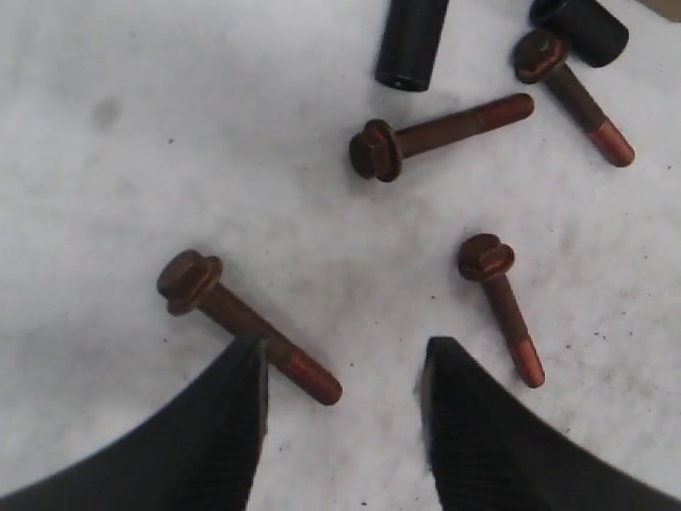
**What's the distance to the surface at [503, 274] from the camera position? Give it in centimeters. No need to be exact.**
The distance between the lens and the surface at [503, 274] is 20 cm.

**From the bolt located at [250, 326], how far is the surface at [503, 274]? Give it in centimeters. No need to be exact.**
The bolt located at [250, 326] and the surface at [503, 274] are 10 cm apart.

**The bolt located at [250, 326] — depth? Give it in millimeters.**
From the viewpoint of this photo, the bolt located at [250, 326] is 162 mm away.

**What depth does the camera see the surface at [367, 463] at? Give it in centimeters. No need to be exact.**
Along the camera's viewing axis, the surface at [367, 463] is 20 cm out.

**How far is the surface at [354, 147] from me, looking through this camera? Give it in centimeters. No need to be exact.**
The depth of the surface at [354, 147] is 17 cm.

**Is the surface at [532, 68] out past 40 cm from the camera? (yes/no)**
no

